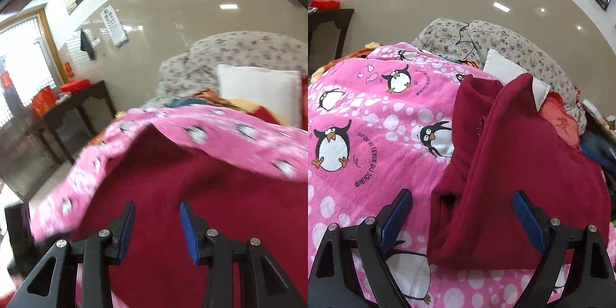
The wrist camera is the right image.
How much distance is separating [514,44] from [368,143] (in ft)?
2.908

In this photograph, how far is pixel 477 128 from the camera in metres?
0.144

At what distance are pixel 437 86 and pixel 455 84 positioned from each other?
31mm

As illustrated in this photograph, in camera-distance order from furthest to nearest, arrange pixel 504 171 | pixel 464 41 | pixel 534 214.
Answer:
pixel 464 41, pixel 504 171, pixel 534 214

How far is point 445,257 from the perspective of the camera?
3.21 inches

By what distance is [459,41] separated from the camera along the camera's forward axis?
0.608 m

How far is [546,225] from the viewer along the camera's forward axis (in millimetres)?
68

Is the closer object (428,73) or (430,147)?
(430,147)

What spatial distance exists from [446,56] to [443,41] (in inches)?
3.85

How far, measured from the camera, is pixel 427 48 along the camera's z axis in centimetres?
63.0

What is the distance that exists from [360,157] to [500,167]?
0.119 metres

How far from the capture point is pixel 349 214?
7.3 cm

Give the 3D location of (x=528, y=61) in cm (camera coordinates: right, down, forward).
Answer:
(38.3, -54.0, 66.6)

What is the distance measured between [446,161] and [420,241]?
0.269 feet

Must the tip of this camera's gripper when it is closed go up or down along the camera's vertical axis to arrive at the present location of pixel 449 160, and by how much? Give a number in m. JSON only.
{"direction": "up", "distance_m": 0.029}

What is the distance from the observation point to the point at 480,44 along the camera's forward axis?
630mm

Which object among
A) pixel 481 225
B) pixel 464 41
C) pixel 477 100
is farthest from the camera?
pixel 464 41

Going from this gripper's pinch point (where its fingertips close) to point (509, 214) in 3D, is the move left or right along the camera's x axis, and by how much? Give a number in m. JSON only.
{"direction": "right", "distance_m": 0.040}

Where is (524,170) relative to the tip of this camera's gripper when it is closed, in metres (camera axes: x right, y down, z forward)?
(0.063, -0.020, 0.008)

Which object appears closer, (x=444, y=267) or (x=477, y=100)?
(x=444, y=267)

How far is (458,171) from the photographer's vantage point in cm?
12.6

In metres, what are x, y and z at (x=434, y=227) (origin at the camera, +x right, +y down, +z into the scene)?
(-0.022, 0.058, 0.103)

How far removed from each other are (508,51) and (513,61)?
0.220ft

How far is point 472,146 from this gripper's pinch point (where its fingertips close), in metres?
0.045

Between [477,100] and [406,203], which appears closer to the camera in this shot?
[406,203]

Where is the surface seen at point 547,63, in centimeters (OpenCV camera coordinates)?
(53.4, -56.6, 66.7)

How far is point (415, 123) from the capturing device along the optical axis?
0.505 feet
